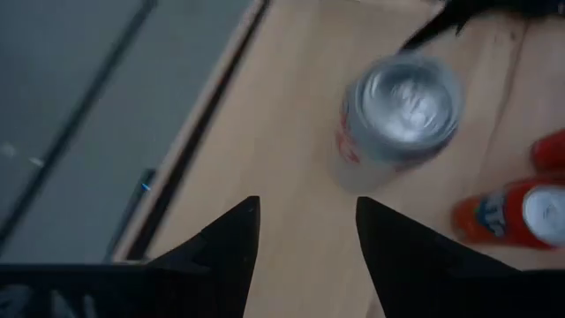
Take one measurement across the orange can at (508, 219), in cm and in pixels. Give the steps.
True size: about 6.1 cm
Edges: (508, 185), (508, 244)
Size in pixels = 244 - 185 = 59 px
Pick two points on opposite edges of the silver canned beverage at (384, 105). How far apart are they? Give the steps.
True size: about 5.7 cm
Edges: (367, 72), (416, 164)
Size in pixels = sqrt((416 - 367)^2 + (164 - 72)^2) = 104 px
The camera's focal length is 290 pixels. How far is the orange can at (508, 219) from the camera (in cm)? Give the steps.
Depth = focal length * true size / size in pixels = 290 * 6.1 / 59 = 30.0 cm
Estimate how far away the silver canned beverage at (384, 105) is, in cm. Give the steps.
Depth = focal length * true size / size in pixels = 290 * 5.7 / 104 = 15.9 cm
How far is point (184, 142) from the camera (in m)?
0.427
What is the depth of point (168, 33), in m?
1.491
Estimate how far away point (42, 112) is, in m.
1.417
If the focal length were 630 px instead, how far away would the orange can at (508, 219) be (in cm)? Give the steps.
Depth = focal length * true size / size in pixels = 630 * 6.1 / 59 = 65.1 cm
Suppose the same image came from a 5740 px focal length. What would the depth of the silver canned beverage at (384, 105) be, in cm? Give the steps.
Depth = focal length * true size / size in pixels = 5740 * 5.7 / 104 = 314.6 cm
